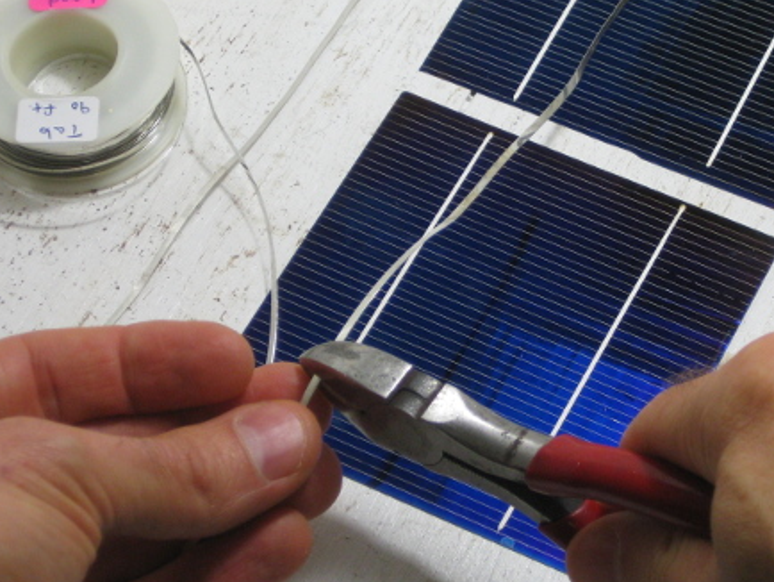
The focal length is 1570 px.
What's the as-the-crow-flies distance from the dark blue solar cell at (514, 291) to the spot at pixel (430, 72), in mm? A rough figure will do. 80 millimeters
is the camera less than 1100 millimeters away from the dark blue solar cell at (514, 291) Yes
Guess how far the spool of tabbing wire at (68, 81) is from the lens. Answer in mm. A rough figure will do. 473 millimeters
